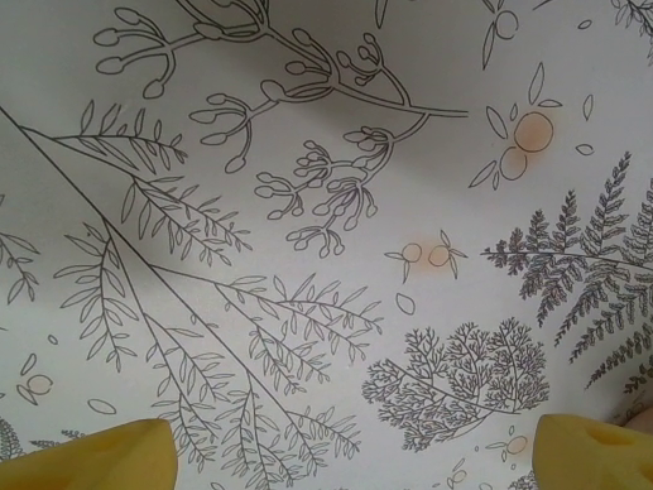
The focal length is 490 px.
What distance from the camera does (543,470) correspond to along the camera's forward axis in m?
0.09

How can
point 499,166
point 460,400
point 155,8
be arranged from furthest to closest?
1. point 460,400
2. point 499,166
3. point 155,8

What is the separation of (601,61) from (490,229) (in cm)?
5.5

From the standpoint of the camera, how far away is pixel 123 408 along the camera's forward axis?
13.7 centimetres

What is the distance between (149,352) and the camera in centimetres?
13.2

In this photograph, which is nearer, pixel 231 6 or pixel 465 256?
pixel 231 6

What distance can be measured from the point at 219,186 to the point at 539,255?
10.1 cm

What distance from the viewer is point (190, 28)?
4.18 inches

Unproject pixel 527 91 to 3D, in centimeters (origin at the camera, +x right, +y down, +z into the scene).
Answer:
(5.4, -4.1, 13.1)

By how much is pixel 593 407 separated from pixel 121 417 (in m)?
0.17

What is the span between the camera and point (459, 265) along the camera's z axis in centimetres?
14.7

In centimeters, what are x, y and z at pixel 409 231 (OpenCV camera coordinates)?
(2.4, -0.4, 13.8)

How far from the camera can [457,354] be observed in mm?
160

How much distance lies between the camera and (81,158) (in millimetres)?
111

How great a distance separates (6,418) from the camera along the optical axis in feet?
0.42

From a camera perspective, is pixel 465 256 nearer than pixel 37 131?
No

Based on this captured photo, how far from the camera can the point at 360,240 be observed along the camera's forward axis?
0.444 ft

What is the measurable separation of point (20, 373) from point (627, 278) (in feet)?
0.62

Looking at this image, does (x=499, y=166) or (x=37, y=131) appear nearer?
(x=37, y=131)

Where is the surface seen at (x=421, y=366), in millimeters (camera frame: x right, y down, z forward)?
(31, 40, 158)

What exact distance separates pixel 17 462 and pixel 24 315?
58 mm

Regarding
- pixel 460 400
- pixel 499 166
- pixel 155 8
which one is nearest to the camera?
pixel 155 8

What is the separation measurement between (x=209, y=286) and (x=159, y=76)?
0.05 meters
